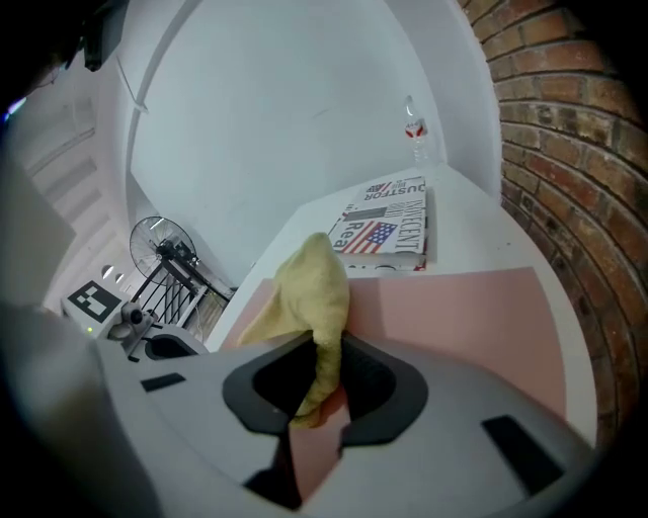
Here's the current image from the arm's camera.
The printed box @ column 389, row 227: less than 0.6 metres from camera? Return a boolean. true
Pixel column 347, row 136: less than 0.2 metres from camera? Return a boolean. false
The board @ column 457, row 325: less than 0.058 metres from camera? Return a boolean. false
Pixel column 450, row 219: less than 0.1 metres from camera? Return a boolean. false
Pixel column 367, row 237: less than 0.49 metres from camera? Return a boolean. true
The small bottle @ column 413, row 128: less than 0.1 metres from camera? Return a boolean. false
